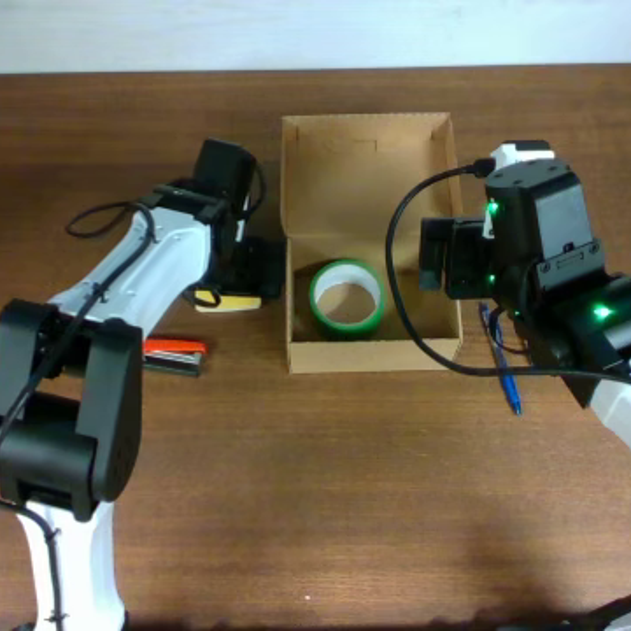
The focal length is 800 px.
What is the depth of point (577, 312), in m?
0.511
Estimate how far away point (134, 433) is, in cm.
55.5
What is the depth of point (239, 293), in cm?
87.2
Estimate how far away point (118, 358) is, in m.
0.508
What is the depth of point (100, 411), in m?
0.513
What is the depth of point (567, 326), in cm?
51.1
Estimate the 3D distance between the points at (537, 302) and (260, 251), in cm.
39.6
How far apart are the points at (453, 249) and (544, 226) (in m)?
0.139
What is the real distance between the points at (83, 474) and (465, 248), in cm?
34.8
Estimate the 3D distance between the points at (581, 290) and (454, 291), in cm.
14.0
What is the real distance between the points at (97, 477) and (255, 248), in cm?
41.0
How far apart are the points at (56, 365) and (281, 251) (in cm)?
39.0
